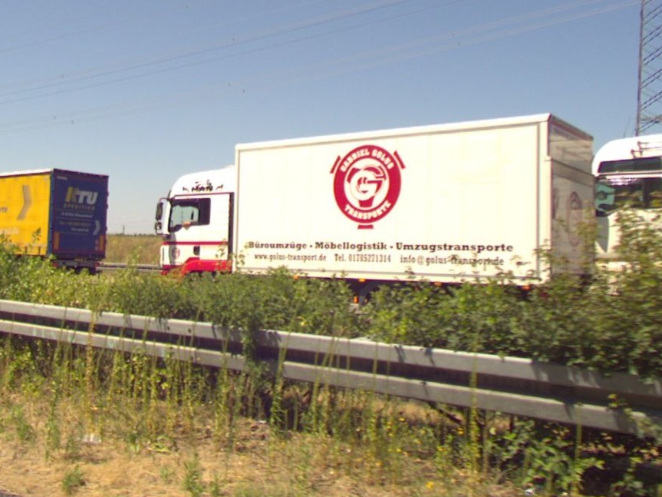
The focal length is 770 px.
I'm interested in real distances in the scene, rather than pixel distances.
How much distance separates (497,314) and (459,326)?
26 cm

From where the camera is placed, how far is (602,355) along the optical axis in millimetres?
4116

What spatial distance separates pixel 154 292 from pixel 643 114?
8501 mm

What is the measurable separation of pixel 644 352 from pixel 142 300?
3.98 meters

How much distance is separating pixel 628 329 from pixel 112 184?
22407 millimetres

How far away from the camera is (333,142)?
1439 cm

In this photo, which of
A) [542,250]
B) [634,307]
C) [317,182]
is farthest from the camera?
[317,182]

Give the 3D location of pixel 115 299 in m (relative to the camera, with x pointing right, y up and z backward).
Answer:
(-1.84, -0.43, -6.37)

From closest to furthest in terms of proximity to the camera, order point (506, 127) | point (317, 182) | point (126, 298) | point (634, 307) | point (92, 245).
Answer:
point (634, 307), point (126, 298), point (506, 127), point (317, 182), point (92, 245)

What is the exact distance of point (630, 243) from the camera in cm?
484

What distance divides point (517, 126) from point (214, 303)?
8.40 metres

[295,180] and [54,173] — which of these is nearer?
[295,180]

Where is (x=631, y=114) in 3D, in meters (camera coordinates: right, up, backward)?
(4.23, 1.88, -11.80)

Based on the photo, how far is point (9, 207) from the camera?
2614cm

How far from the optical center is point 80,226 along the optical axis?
24.1 metres

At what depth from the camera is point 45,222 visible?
25.1 meters

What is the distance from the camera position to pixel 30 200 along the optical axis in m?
25.5

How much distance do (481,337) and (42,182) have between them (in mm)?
23399

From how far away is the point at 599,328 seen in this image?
447 centimetres

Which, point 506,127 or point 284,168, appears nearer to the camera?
point 506,127

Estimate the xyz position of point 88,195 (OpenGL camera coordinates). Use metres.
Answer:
(-7.87, 1.67, -23.97)

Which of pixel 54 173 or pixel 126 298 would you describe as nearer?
pixel 126 298

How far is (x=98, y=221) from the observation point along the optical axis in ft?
79.6
